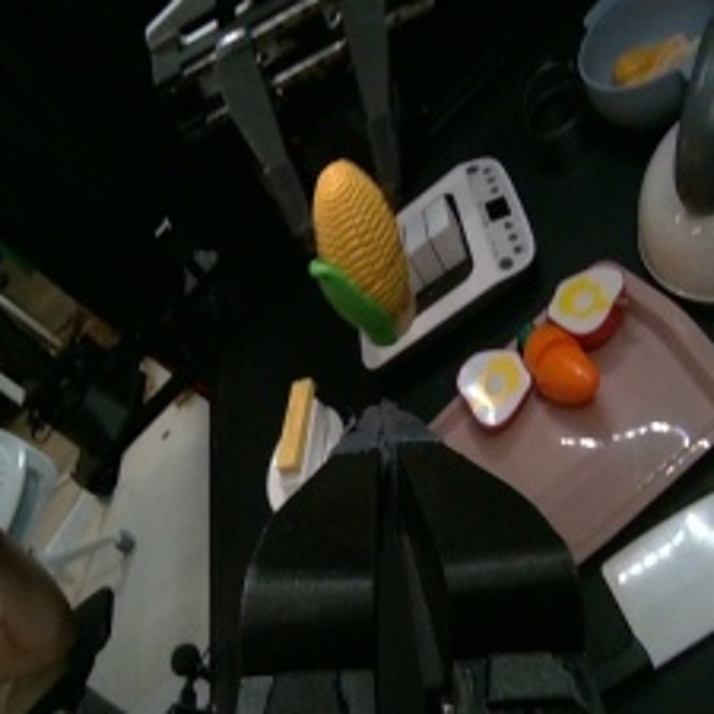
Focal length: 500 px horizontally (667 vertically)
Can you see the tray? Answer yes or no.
Yes.
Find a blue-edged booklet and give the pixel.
Not in the image.
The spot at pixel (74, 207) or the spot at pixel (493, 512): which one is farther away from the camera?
spot at pixel (74, 207)
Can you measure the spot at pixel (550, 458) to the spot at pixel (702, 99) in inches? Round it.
8
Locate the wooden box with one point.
Not visible.
